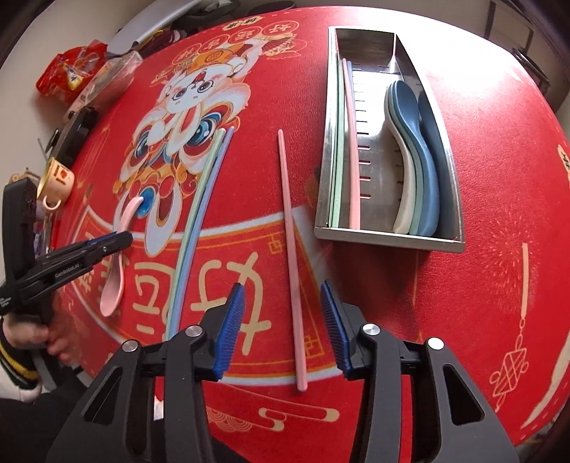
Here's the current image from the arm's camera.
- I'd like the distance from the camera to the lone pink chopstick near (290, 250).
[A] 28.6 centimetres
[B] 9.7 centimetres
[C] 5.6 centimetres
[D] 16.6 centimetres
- [D]
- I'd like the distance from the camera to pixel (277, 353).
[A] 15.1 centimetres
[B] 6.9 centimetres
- [A]
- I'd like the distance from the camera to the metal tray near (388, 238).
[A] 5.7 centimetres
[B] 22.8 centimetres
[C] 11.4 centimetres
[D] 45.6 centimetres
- [C]
